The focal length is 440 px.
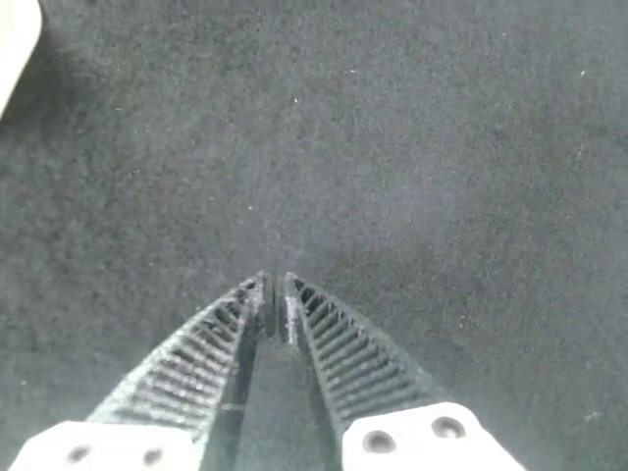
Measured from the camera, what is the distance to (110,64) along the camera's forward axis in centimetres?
15.1

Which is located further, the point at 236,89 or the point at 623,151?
the point at 623,151

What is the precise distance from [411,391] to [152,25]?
0.466 feet

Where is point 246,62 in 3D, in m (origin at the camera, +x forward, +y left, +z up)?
(0.159, 0.022, 0.059)

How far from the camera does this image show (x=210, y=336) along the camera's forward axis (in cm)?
10.3

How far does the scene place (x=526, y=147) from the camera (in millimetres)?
180

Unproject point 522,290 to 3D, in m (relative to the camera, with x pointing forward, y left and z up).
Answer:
(0.178, -0.085, -0.025)

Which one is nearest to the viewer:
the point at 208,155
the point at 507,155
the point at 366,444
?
the point at 366,444

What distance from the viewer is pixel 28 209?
0.145m

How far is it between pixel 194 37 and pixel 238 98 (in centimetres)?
2.5

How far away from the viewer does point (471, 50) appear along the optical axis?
17.6 centimetres

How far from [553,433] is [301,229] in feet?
0.427

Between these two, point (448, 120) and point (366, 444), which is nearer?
point (366, 444)

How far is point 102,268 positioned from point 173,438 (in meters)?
0.087

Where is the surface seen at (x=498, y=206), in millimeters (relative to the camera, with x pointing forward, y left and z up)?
(177, -75, 9)

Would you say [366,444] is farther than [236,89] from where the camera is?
No

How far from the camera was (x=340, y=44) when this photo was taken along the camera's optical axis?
166 millimetres

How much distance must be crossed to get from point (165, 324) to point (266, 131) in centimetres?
7.6

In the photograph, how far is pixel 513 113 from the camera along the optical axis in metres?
0.179

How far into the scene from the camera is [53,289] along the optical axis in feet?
0.478

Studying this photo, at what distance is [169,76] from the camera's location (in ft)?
0.506

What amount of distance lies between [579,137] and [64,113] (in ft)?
0.643

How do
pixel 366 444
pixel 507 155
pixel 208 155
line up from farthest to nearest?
pixel 507 155
pixel 208 155
pixel 366 444
